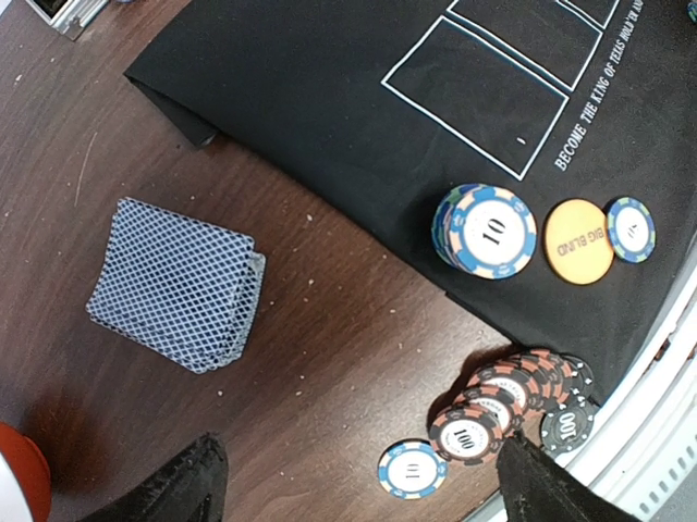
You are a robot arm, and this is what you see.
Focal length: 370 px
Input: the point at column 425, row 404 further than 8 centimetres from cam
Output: yes
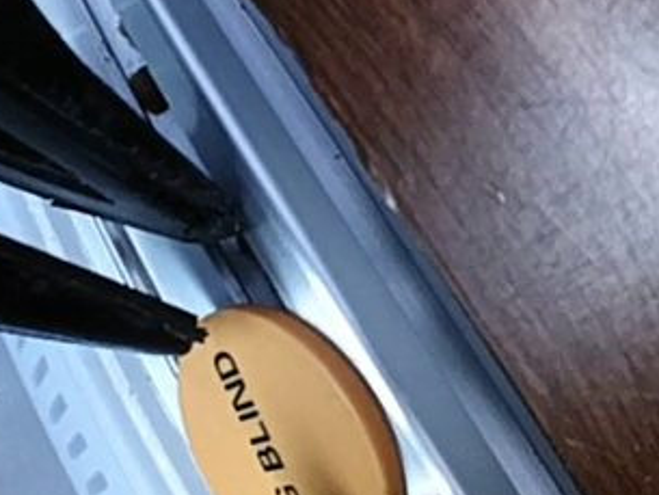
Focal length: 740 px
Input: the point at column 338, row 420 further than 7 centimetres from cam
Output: yes
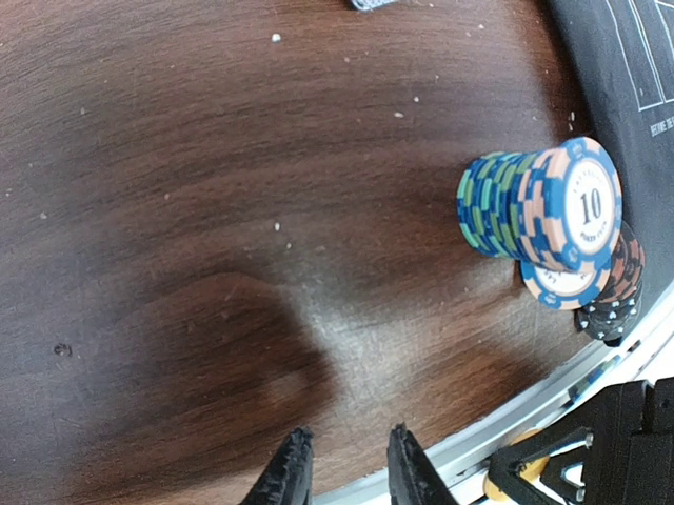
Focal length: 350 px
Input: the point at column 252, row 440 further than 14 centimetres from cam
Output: no
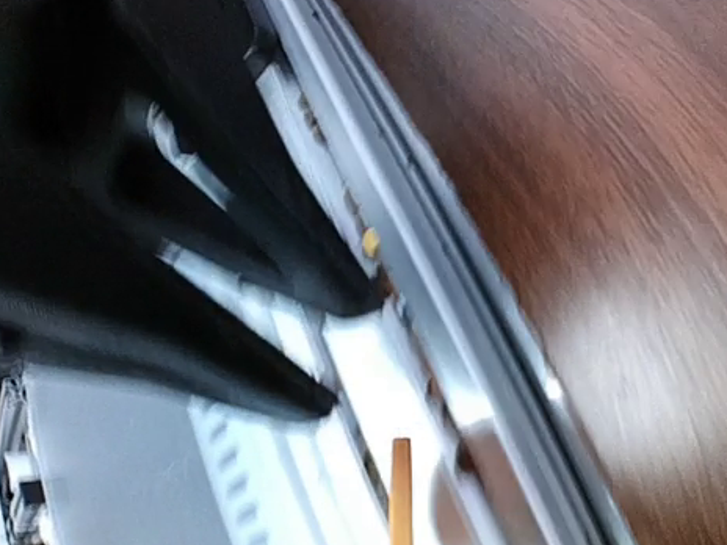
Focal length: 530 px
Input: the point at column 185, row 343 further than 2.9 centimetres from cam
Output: yes
